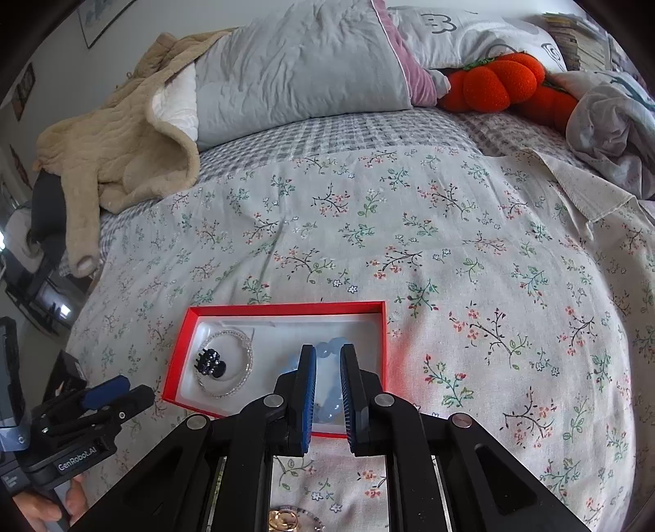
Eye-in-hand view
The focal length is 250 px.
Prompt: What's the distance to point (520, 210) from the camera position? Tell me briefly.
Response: Looking through the camera, point (520, 210) is about 26.2 cm away.

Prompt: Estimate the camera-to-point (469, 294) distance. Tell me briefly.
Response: In this image, the depth of point (469, 294) is roughly 21.3 cm.

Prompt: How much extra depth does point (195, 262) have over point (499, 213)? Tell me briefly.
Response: Relative to the camera, point (195, 262) is deeper than point (499, 213) by 9.0 cm.

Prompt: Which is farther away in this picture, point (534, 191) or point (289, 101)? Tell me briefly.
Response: When point (534, 191) and point (289, 101) are compared by camera distance, the farther is point (289, 101).

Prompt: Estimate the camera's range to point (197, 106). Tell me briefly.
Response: The depth of point (197, 106) is 50.2 cm.

